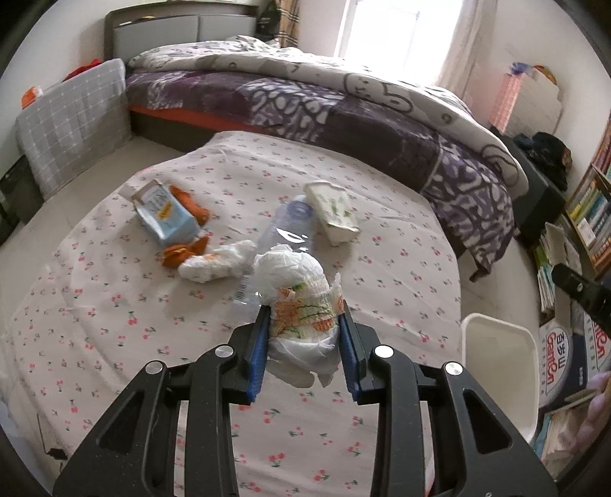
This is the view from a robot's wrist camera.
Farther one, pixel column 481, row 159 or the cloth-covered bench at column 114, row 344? pixel column 481, row 159
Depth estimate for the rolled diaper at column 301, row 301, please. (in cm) 10.2cm
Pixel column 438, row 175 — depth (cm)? 44.6cm
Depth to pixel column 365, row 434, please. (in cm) 17.4cm
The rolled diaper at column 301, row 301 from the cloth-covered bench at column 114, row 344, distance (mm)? 242mm
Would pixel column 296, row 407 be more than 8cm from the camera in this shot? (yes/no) yes
